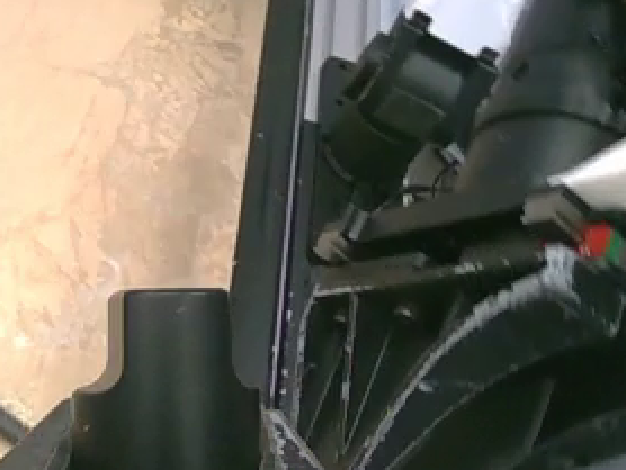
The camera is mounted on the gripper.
Operator: From where this photo was taken, how far away is pixel [237, 239]? In m, please. No need to be exact.
Robot: About 0.61 meters
Operator: How far back from pixel [64, 412] is pixel [383, 466] along the optical axis? In m, please. No need to be exact.
Robot: About 0.10 meters
Operator: Which sits further from the lens, pixel [442, 354] or pixel [494, 93]?
Robot: Pixel [494, 93]
